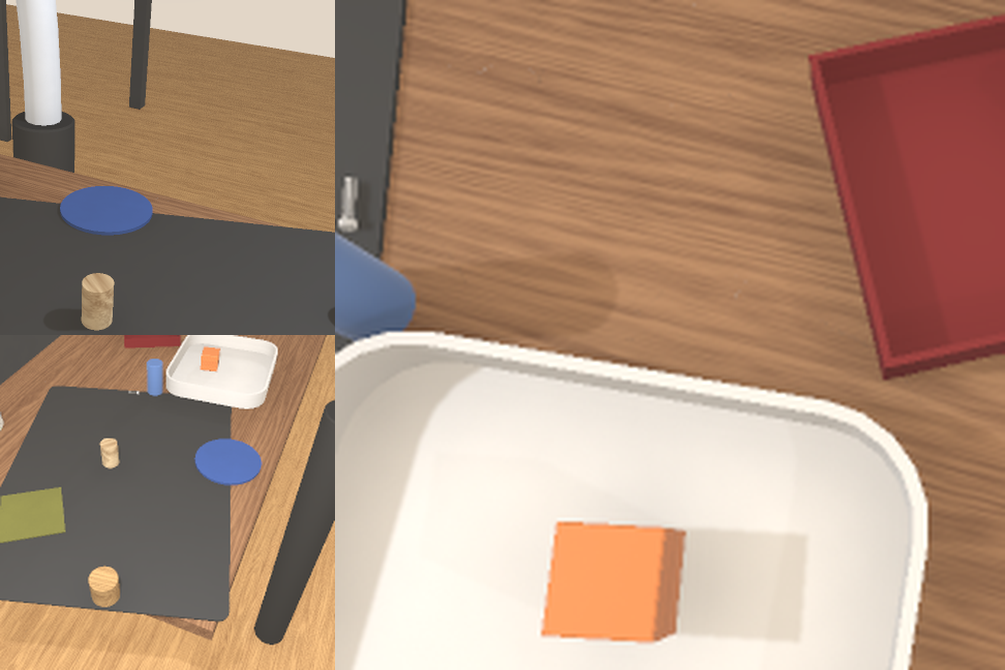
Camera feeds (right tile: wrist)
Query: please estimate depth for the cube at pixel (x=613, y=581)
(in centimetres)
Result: 26
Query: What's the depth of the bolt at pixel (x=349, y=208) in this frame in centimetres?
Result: 35
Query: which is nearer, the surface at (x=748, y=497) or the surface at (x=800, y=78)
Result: surface at (x=748, y=497)
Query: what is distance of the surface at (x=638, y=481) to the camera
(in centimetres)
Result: 30
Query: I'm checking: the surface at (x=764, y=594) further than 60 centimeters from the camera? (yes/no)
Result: no
